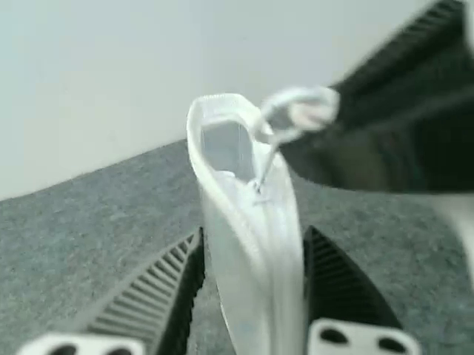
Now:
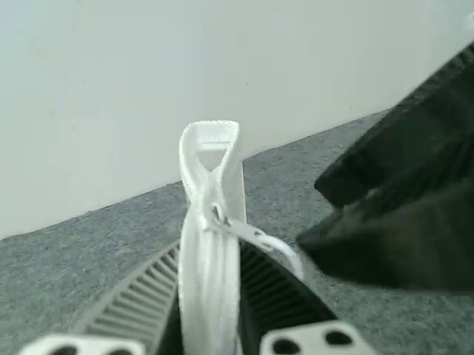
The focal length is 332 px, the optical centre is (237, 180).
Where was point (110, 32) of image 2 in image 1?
out of view
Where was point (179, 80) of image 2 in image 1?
[167, 39]
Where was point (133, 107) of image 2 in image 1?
[120, 68]
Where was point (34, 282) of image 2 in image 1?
[32, 245]
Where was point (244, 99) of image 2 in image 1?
[235, 59]
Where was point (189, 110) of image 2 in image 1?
[178, 71]
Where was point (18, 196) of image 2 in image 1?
[9, 160]
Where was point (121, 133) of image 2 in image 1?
[109, 95]
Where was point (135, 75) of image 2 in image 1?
[121, 33]
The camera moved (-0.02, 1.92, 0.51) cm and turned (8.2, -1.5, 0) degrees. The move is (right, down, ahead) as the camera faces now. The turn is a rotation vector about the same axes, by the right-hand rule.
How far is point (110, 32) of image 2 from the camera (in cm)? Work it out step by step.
Same point in image 1: out of view, so can't triangulate
Depth by eye ~ 47.8 cm
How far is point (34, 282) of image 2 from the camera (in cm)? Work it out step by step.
Same point in image 1: (32, 245)
Lens distortion: small
Without the rotation = (32, 245) rotated by (-8.2, 1.5, 0) degrees = (36, 295)
Shift in y = 295 - 282 = 13 px
Pixels from centre = 295 - 180 = 115 px
Depth = (focal length * move down - pixels from centre * move ahead) / shift = (332 * 1.92 - 115 * 0.51) / 13 = (637.44 - 58.65) / 13 = 578.79 / 13 = 44.5 cm
